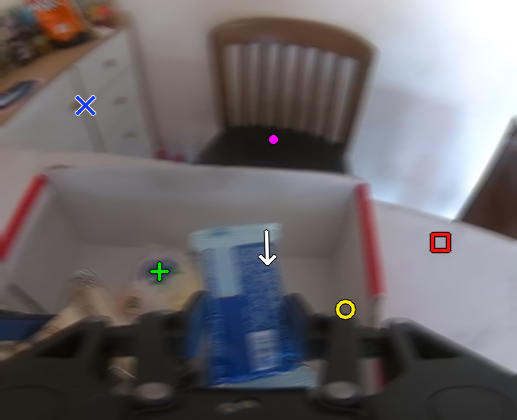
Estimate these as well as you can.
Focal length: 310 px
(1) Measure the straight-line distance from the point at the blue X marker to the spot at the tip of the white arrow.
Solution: About 79.7 cm.
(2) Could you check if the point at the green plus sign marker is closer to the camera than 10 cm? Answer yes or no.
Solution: No.
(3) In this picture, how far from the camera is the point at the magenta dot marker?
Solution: About 95.4 cm.
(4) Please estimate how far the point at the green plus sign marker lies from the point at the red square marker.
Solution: About 30.0 cm.
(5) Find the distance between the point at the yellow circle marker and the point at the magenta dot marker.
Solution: About 77.2 cm.
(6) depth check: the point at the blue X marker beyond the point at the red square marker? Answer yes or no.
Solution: Yes.
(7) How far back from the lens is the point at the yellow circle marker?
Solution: About 23.9 cm.
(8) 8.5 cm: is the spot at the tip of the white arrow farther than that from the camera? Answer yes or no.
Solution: Yes.
